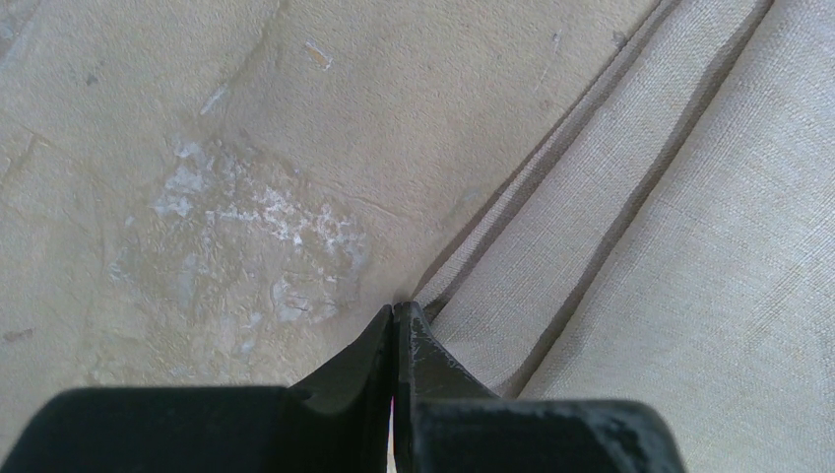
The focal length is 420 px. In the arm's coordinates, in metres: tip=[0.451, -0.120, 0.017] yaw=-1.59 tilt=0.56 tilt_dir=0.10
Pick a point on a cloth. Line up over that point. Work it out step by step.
Cloth: pixel (662, 251)
Going straight down, the gripper lands at: (402, 307)
Offset right in the picture ≈ 0.085 m
Offset up in the picture ≈ 0.025 m
Picture right, in the arm's axes = (cos(yaw), sin(yaw)) = (cos(-1.59), sin(-1.59)) = (-0.019, -1.000)
Picture up, in the arm's axes = (-sin(yaw), cos(yaw)) = (1.000, -0.019)
Move = offset right × picture right + offset up × picture up = 0.085 × (-0.019, -1.000) + 0.025 × (1.000, -0.019) = (0.023, -0.085) m
New position = tip + move = (0.451, -0.120) + (0.023, -0.085) = (0.474, -0.205) m
Distance to move = √(0.023² + (-0.085)²) = 0.088 m
Lined up before the move (within 0.02 m)? 0.088 ≥ 0.02, so no
